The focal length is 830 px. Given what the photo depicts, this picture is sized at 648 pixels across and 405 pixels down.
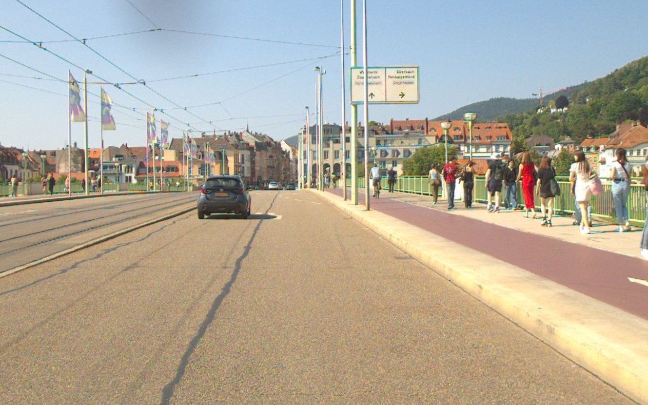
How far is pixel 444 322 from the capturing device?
8.44 m

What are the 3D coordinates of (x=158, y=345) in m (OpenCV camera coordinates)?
(-1.44, 1.18, 7.25)

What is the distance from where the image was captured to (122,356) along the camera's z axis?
22.4 ft

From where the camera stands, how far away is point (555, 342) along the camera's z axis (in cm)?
743

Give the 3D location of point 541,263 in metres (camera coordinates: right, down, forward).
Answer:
(3.02, 0.80, 11.58)

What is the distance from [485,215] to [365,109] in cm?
943

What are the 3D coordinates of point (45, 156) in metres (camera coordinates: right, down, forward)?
(-25.89, -4.04, 76.64)

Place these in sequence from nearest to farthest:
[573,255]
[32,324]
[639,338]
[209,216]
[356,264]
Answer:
[639,338] → [32,324] → [573,255] → [356,264] → [209,216]

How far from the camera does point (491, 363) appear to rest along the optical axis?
6808 millimetres

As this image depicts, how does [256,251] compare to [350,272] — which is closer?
[350,272]

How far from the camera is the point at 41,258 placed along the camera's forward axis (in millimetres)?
14024

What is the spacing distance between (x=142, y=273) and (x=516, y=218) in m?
11.5

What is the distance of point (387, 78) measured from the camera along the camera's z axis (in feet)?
119

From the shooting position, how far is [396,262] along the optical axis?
14.0 meters

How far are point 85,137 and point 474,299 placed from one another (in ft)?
224

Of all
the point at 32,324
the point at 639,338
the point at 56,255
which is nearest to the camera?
the point at 639,338

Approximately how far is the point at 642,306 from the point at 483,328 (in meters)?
1.53

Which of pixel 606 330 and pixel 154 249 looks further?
pixel 154 249

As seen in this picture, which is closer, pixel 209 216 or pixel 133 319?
pixel 133 319

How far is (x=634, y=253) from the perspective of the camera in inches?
483

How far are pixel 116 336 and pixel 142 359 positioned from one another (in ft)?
2.94

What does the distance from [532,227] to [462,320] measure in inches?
395

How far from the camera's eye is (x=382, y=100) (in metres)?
36.5
